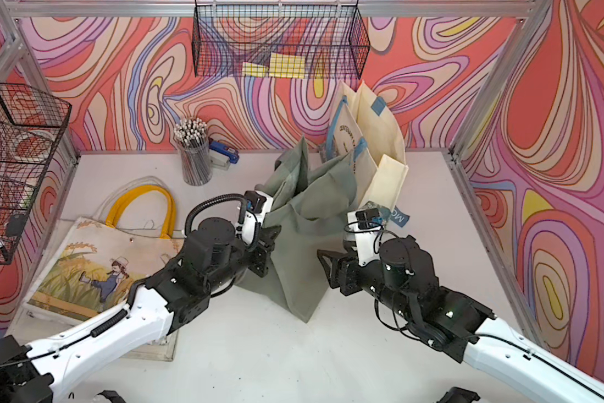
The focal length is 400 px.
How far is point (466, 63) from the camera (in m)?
1.055
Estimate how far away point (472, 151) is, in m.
1.206
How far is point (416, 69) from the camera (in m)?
1.051
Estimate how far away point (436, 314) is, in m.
0.559
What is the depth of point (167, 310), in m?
0.550
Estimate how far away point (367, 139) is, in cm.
109.4
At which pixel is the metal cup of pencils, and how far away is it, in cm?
(192, 135), 101.4 cm
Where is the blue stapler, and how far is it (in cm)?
(231, 154), 118.9 cm
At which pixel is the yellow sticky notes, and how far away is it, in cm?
(279, 65), 93.4 cm
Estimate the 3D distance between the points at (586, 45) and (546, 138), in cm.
19.9
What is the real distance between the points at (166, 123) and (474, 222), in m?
0.909
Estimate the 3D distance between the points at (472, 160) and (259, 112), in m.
0.653
